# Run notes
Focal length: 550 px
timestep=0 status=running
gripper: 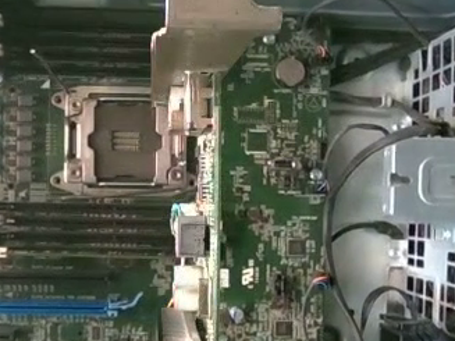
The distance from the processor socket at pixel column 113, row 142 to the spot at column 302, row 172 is 0.134 metres.
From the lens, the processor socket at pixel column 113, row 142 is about 0.376 metres away.
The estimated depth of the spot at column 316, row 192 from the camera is 0.392 metres.
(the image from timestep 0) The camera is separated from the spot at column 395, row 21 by 0.411 metres.
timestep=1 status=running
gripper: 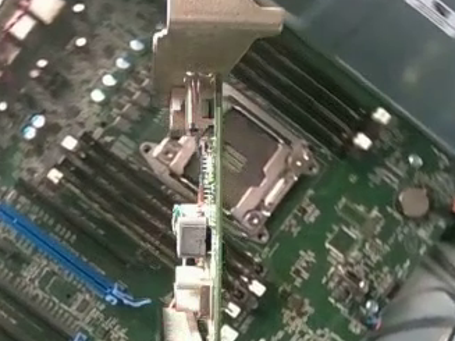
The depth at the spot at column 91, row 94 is 0.347 metres.
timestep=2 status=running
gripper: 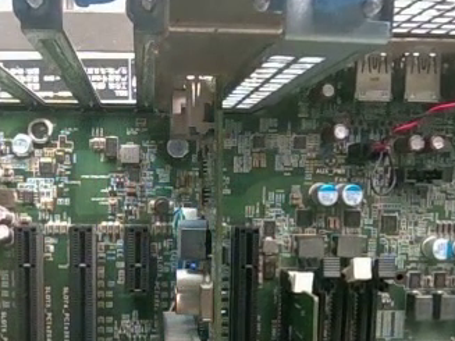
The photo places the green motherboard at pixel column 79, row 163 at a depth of 0.204 metres.
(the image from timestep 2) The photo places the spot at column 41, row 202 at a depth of 0.201 metres.
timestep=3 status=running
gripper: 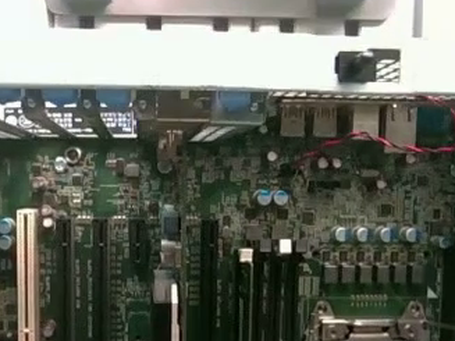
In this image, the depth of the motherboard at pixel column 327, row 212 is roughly 0.325 metres.
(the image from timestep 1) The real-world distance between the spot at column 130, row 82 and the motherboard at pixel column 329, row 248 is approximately 0.170 metres.
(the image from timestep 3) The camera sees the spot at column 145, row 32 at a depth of 0.162 metres.
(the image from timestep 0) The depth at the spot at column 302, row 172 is 0.398 metres.
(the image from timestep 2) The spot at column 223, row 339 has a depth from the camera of 0.209 metres.
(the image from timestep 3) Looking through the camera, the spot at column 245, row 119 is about 0.208 metres away.
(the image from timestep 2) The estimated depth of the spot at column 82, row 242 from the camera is 0.201 metres.
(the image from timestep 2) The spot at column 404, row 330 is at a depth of 0.222 metres.
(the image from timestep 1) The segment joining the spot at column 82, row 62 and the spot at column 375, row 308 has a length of 0.251 metres.
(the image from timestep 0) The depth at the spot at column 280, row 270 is 0.391 metres.
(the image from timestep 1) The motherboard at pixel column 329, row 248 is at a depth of 0.369 metres.
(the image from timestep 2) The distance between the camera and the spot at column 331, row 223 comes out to 0.218 metres.
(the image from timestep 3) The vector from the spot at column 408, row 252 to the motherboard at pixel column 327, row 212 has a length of 0.054 metres.
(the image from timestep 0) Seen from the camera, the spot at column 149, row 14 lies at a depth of 0.386 metres.
